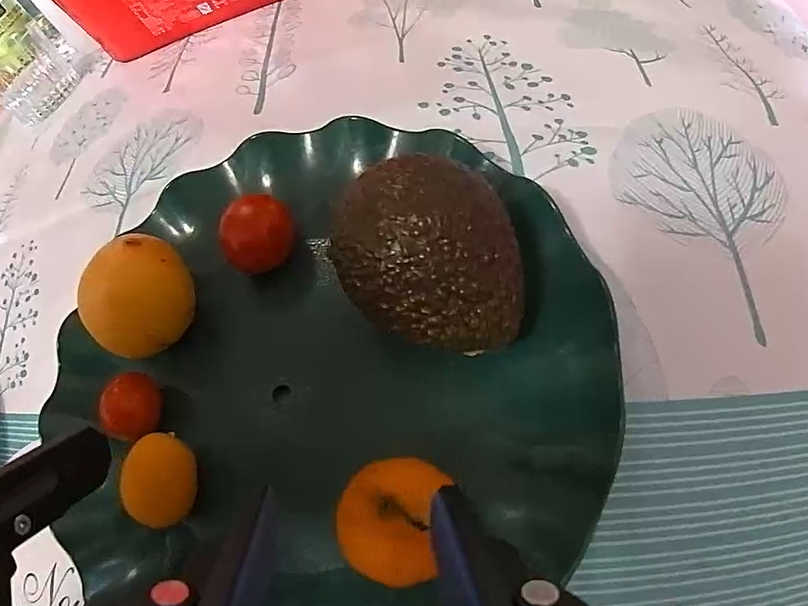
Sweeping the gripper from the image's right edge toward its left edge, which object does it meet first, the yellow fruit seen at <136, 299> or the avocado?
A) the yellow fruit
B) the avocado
B) the avocado
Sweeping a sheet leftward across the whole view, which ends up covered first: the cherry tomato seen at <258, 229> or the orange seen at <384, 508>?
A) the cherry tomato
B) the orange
B) the orange
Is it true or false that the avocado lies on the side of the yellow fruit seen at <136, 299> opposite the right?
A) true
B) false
B) false
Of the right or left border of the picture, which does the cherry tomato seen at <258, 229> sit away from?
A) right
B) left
A) right
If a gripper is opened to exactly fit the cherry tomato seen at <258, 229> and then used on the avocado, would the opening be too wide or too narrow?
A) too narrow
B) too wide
A) too narrow
